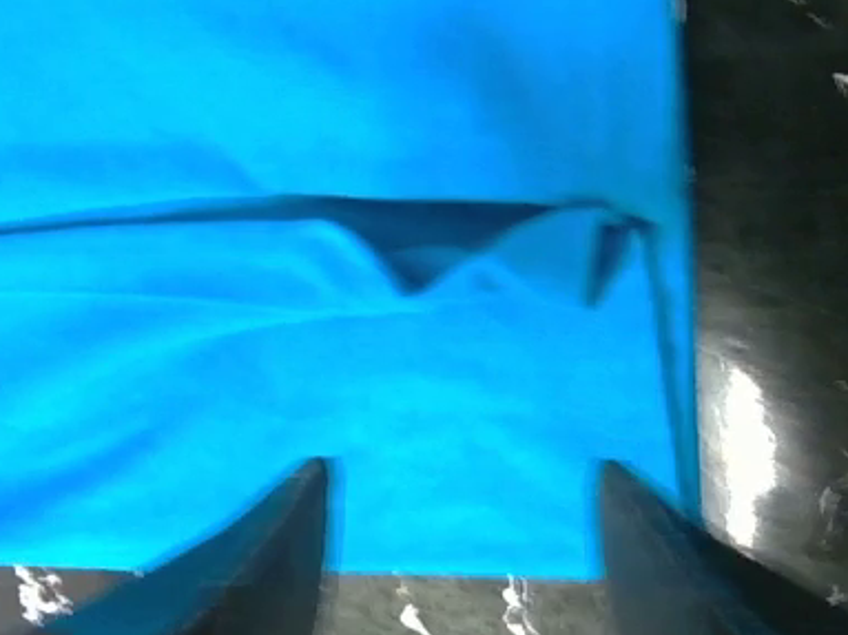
### How far are the tips of the gripper jaws from the blue cloth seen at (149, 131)?
approx. 0.133 metres

